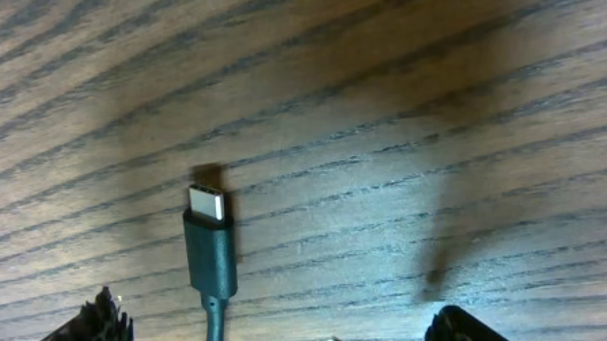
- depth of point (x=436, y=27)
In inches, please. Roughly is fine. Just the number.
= 3
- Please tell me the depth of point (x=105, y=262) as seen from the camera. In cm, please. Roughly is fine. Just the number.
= 11
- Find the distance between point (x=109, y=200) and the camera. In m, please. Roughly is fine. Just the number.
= 0.10
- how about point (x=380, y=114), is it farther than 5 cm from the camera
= Yes.
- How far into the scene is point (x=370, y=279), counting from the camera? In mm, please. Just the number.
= 104
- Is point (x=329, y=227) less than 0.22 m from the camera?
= Yes.
